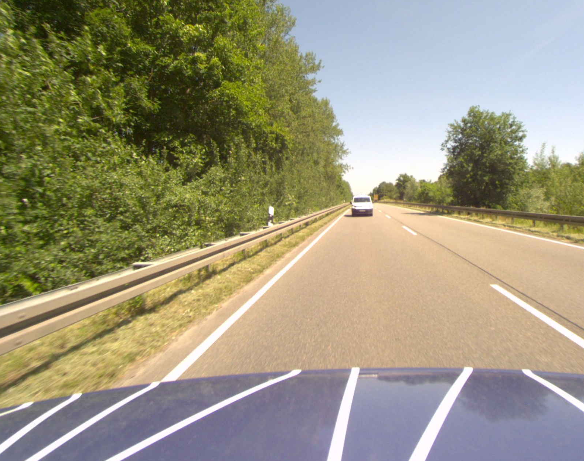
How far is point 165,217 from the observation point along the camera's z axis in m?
9.96

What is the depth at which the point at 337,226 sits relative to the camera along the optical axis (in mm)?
19189

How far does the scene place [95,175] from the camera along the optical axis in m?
8.49

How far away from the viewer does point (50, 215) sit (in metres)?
7.58

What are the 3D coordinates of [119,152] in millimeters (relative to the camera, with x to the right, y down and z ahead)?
(-4482, -2138, 9944)

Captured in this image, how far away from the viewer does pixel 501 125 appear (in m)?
22.9

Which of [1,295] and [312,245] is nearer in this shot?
[1,295]

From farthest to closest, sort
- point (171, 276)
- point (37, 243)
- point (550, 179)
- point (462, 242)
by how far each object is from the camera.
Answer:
1. point (550, 179)
2. point (462, 242)
3. point (37, 243)
4. point (171, 276)

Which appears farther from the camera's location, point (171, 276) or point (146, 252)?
point (146, 252)

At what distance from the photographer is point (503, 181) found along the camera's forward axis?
23.3 m

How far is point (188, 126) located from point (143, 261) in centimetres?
852

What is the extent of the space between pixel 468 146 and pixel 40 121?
27.1 meters

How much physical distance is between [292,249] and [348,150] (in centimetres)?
4726

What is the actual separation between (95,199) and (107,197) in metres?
0.26

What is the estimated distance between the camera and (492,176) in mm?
23396

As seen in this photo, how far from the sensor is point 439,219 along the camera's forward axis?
830 inches

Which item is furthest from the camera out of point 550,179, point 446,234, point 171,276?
point 550,179

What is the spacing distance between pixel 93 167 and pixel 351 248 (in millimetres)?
7200

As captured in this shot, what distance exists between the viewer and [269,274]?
306 inches

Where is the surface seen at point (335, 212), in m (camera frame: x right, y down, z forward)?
(4.69, -1.79, 33.90)

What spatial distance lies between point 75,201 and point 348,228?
12.8 meters

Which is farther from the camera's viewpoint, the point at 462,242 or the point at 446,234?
the point at 446,234

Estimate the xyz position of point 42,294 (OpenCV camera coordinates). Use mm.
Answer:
(-3894, 996, 6424)
